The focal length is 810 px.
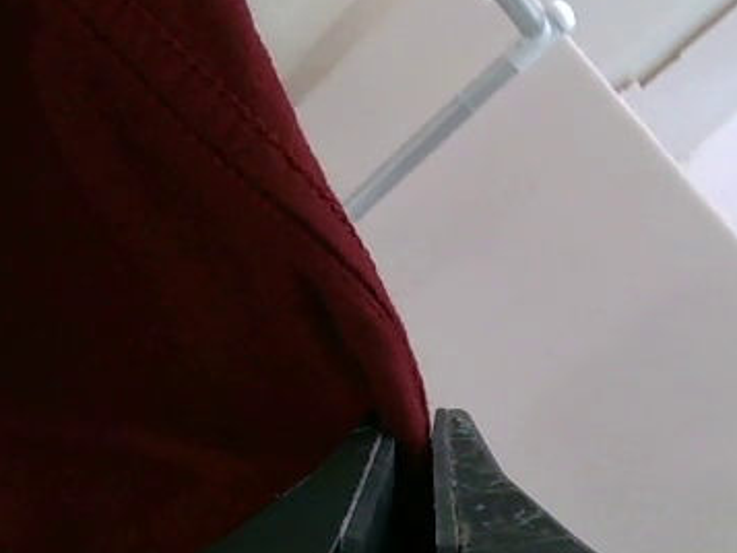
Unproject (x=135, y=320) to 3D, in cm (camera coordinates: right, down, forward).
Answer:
(-4.4, 0.9, 15.7)

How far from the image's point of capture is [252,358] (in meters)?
0.148

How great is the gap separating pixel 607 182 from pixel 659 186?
5.1cm

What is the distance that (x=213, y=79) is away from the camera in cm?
13.9

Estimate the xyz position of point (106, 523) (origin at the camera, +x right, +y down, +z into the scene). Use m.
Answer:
(-0.051, 0.048, 0.159)

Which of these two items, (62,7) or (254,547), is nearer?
(254,547)

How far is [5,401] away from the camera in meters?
0.165

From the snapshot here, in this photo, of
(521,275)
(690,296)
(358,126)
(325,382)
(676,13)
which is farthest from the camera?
(676,13)

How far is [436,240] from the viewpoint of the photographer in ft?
2.881

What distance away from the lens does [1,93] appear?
6.32 inches

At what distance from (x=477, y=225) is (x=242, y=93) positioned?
731mm

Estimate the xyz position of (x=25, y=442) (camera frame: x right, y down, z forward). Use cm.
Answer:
(-6.7, 3.3, 16.4)

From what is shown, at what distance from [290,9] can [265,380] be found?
0.787m

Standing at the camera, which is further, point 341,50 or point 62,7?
point 341,50

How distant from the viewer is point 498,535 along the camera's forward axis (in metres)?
0.083

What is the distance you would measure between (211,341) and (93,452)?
0.115 feet

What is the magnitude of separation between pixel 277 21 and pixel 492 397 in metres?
0.452

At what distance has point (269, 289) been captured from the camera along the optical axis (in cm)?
14.4

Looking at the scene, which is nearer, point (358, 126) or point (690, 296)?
point (690, 296)

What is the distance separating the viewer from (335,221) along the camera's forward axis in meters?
0.136

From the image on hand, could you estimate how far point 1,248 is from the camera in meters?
0.165

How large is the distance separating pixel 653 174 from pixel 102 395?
2.318 feet

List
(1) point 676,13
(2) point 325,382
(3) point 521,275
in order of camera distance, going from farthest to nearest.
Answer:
(1) point 676,13
(3) point 521,275
(2) point 325,382
